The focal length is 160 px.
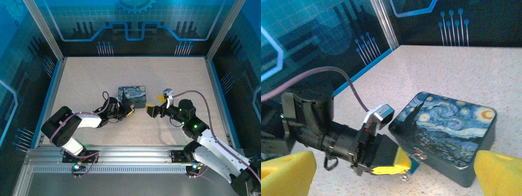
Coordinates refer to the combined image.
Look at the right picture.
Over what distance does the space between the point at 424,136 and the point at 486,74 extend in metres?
0.31

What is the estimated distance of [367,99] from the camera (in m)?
0.60

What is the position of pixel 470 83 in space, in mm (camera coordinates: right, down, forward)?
(225, -46, 456)

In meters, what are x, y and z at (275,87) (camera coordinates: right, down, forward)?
(-0.467, -0.048, 0.633)

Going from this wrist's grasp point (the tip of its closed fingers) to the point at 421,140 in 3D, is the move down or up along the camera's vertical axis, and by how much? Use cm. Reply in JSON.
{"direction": "down", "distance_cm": 3.8}

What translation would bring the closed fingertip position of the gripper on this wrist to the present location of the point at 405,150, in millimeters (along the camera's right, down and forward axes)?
(30, 84, 276)

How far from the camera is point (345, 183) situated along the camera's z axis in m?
0.36

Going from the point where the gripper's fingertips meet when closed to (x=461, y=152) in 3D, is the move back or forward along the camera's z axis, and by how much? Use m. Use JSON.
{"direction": "forward", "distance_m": 0.152}

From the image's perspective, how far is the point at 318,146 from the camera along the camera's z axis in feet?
0.88

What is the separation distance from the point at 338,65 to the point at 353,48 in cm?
11.7

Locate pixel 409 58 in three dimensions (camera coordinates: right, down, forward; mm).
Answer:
(78, -186, 723)

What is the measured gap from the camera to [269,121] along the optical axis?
252 millimetres

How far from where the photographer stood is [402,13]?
2.494 ft

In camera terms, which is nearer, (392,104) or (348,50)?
(392,104)

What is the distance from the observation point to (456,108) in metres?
0.31

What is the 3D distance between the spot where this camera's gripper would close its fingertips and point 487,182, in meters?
0.05

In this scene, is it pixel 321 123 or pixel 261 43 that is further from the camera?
pixel 261 43

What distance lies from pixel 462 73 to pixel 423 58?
214mm

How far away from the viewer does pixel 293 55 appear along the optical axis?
647 mm

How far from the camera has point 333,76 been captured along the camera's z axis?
0.77 metres

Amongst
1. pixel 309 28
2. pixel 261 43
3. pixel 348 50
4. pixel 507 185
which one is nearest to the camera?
pixel 507 185

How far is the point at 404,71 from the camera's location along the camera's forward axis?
653 mm

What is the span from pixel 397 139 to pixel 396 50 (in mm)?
627

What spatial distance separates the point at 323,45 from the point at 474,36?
62.6cm

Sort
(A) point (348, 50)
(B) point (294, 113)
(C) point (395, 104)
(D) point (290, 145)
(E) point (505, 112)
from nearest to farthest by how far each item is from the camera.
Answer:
(B) point (294, 113) < (D) point (290, 145) < (E) point (505, 112) < (C) point (395, 104) < (A) point (348, 50)

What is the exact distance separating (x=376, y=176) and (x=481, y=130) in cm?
23.3

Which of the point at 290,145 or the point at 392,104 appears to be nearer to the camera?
the point at 290,145
